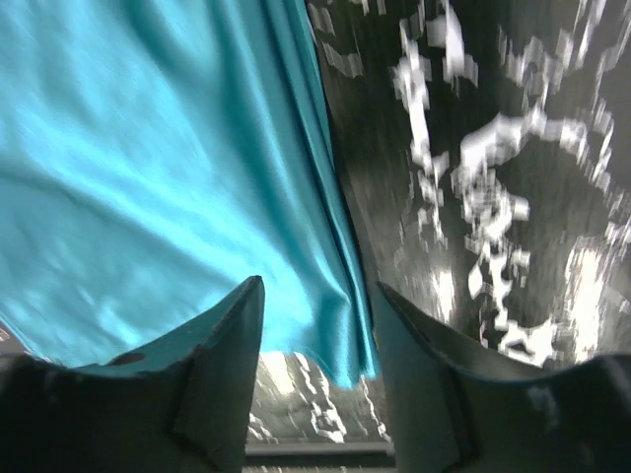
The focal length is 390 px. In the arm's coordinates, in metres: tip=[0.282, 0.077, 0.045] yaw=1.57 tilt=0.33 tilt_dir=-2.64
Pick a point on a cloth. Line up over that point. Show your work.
Cloth: at (168, 172)
Going straight down, the gripper lands at: (327, 244)
Error right in the image: about -0.071 m
Error up in the image: about 0.030 m
Image right, in the arm's axes = (cos(yaw), sin(yaw)) = (cos(1.57), sin(1.57)) = (0.001, 1.000)
Image up, in the arm's axes = (-sin(yaw), cos(yaw)) = (-1.000, 0.001)
Move = error right * image right + error up * image up = -0.071 * (0.001, 1.000) + 0.030 * (-1.000, 0.001) = (-0.030, -0.071) m
Goal = tip + move = (0.282, 0.077) + (-0.030, -0.071) = (0.252, 0.006) m
Length of the move = sqrt((-0.030)^2 + (-0.071)^2) = 0.077 m
Lined up before moving (within 0.02 m)? 0.077 >= 0.02, so no
